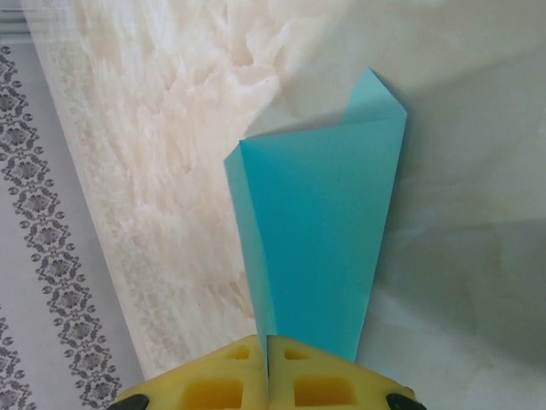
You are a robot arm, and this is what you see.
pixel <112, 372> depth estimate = 65 centimeters
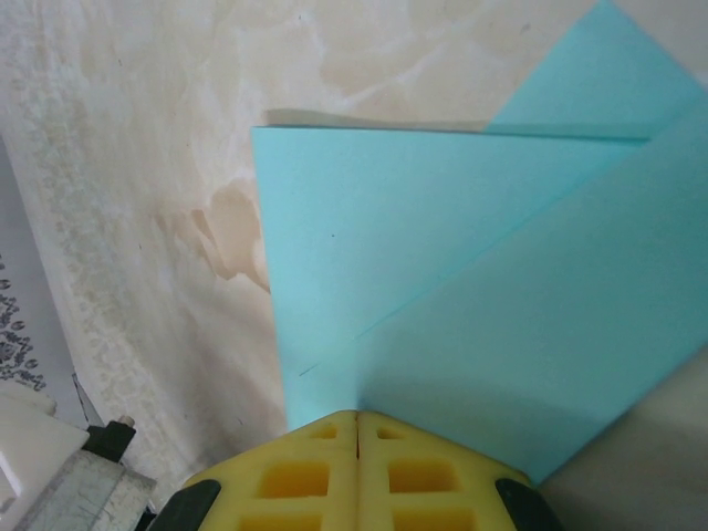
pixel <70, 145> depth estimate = 24 centimeters
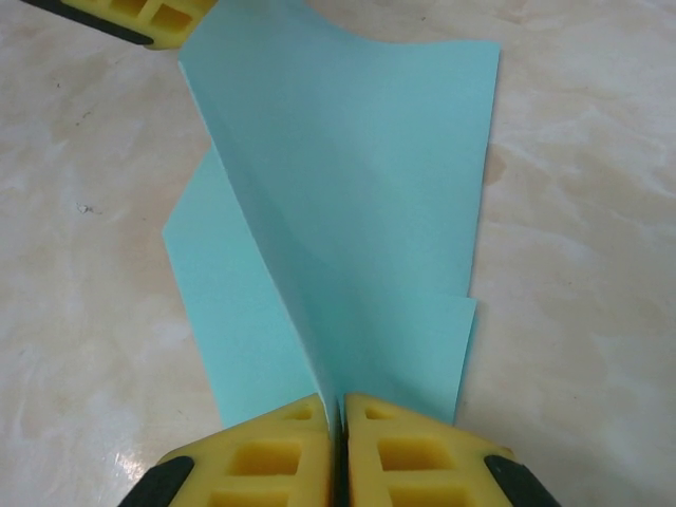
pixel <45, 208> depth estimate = 16 centimeters
